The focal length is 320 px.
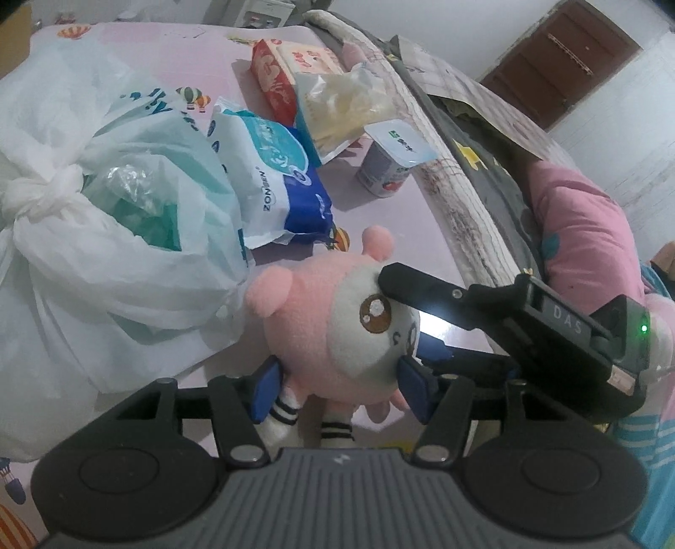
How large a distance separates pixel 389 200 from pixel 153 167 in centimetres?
25.6

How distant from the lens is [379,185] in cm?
30.5

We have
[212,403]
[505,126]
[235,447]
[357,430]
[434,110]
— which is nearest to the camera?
[235,447]

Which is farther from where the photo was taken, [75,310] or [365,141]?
[365,141]

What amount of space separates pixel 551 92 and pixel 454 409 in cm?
290.2

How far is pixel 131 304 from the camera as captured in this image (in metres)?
0.098

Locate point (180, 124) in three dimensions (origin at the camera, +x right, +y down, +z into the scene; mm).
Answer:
(-79, -81, 126)

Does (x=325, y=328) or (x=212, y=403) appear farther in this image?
(x=325, y=328)

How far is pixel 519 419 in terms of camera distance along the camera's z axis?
68 mm

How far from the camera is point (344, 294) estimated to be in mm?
142

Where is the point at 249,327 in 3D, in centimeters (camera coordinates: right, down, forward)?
(-5.8, 2.4, 19.3)

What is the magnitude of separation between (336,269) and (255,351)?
0.082m

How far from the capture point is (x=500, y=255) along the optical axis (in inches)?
13.41

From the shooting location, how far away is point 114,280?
89mm

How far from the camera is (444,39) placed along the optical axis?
171.6 centimetres

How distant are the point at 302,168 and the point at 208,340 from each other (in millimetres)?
148

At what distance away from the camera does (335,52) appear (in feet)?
1.472

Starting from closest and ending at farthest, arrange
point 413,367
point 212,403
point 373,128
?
point 212,403, point 413,367, point 373,128

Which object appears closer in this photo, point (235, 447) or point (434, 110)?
point (235, 447)

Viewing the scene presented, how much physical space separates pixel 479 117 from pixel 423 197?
38.4 centimetres

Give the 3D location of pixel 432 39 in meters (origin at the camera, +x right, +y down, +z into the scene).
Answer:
(0.669, -1.812, 1.697)

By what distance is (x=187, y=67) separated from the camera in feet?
0.940

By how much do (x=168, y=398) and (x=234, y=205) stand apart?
99 millimetres
